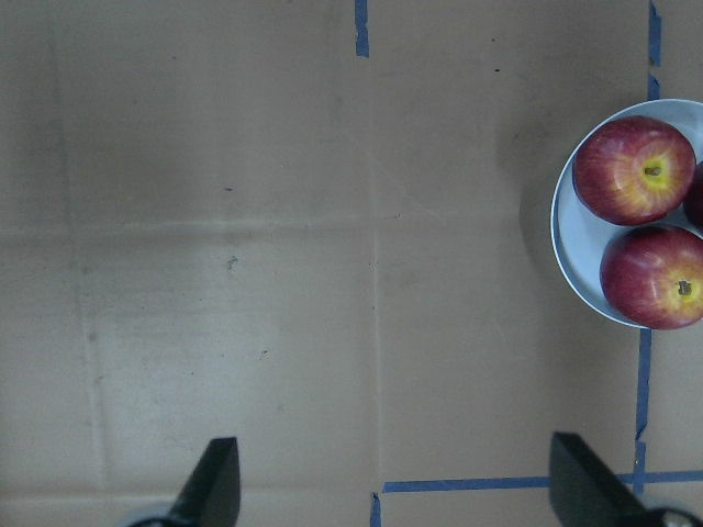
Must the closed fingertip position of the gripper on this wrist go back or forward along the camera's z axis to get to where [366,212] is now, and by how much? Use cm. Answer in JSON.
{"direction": "forward", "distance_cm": 26.2}

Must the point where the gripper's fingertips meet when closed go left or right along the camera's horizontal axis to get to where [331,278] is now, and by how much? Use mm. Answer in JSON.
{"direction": "left", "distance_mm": 31}

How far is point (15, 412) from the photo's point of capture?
44.5 cm

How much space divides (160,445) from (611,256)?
40.8cm

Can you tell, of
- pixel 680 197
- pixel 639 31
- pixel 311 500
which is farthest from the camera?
pixel 311 500

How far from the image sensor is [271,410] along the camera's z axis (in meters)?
0.443

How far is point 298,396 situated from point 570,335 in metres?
0.238

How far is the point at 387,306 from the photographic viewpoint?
1.416ft

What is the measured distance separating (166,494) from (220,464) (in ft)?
1.260

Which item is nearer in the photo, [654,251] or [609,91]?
[654,251]

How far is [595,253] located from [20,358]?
1.622 ft

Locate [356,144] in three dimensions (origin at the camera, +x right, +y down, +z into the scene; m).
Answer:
(0.002, -0.097, 0.416)

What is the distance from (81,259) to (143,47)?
0.594 feet

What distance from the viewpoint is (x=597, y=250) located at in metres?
0.417

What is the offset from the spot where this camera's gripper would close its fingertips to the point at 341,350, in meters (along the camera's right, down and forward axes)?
(-0.023, 0.017, 0.276)

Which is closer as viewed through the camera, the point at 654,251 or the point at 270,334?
the point at 654,251

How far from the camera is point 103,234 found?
426mm

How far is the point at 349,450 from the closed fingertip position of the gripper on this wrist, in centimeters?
30.6

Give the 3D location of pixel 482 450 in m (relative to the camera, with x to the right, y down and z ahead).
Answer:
(0.113, 0.164, 0.446)

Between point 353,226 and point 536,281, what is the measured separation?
0.160 m

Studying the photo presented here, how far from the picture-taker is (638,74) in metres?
0.408

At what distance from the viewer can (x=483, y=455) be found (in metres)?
0.447

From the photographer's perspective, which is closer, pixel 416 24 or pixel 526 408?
pixel 416 24

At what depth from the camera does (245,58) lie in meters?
0.408

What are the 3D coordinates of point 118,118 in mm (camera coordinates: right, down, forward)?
(-191, -118, 414)

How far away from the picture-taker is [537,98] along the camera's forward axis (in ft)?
1.347

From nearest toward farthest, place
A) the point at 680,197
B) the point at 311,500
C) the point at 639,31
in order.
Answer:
the point at 680,197, the point at 639,31, the point at 311,500
